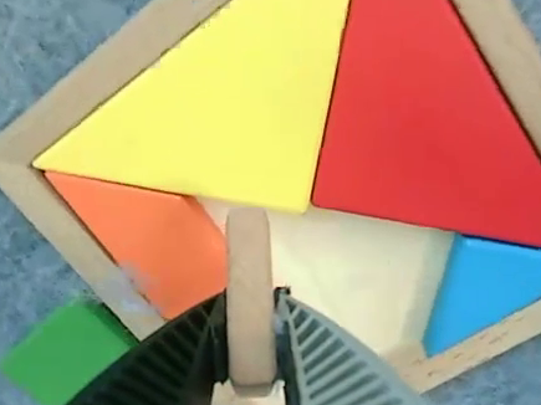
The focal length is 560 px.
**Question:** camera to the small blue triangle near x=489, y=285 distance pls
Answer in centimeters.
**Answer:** ~14.0 centimetres

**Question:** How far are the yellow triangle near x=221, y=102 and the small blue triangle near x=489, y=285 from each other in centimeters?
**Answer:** ~7.9 centimetres

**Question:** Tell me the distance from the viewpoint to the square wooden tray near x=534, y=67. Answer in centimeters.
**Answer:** ~12.4 centimetres

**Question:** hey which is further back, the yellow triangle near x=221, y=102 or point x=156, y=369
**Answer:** The yellow triangle near x=221, y=102

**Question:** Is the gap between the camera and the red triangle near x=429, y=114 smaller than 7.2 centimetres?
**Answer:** No

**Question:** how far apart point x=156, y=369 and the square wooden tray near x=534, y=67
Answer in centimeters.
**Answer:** ~10.0 centimetres

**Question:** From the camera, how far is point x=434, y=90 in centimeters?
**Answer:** ~12.6 centimetres

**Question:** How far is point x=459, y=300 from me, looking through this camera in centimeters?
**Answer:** ~14.1 centimetres

